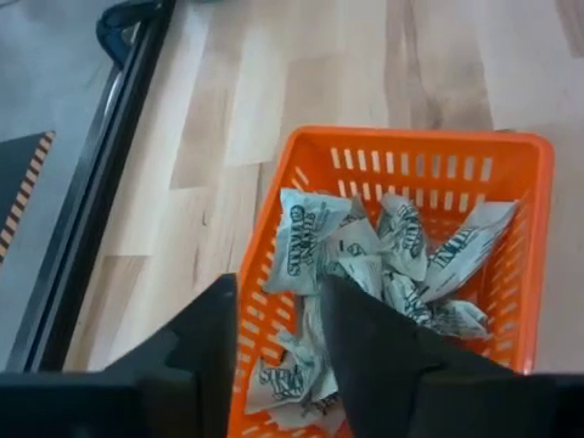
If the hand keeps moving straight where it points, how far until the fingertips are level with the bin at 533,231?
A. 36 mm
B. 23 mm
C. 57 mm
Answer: A.
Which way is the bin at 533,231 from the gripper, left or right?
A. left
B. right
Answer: B.
